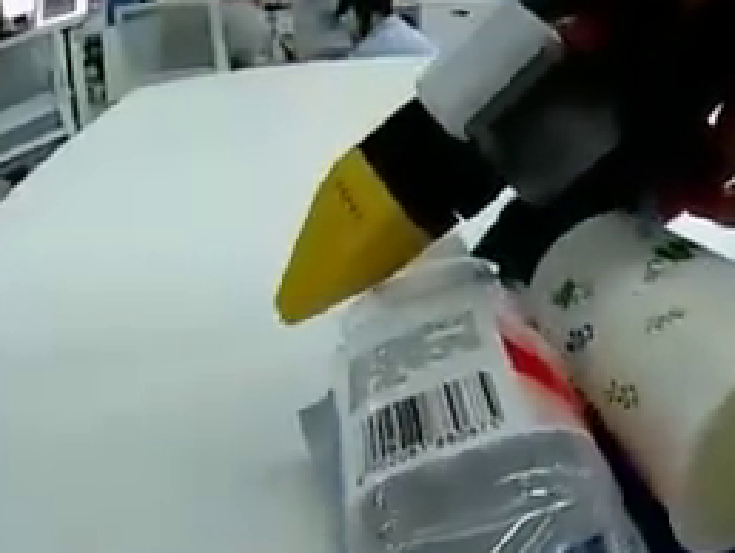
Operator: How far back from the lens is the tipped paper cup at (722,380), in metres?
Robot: 0.095 m or so.
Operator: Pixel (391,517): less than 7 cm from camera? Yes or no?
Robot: no
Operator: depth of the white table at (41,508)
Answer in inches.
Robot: It's about 6.9 in away.
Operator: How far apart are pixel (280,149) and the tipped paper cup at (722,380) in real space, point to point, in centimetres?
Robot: About 43.6 cm, straight-line.
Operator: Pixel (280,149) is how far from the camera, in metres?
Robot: Depth: 0.490 m.
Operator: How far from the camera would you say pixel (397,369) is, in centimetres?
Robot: Its depth is about 12.8 cm.
